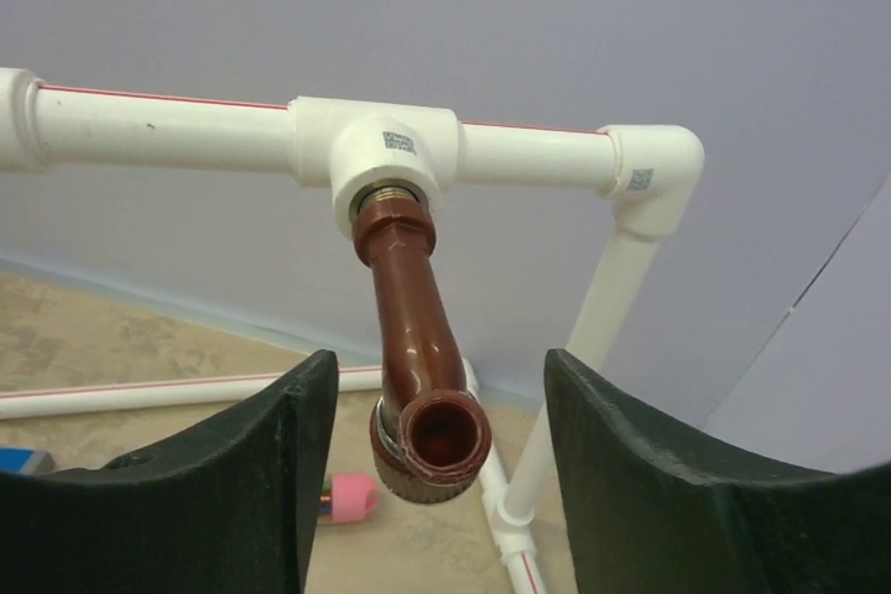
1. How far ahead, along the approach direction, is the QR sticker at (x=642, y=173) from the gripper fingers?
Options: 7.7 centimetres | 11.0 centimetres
11.0 centimetres
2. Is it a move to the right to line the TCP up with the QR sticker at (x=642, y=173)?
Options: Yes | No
Yes
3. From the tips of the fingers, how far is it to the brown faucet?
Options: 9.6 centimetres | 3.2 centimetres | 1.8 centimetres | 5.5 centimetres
3.2 centimetres
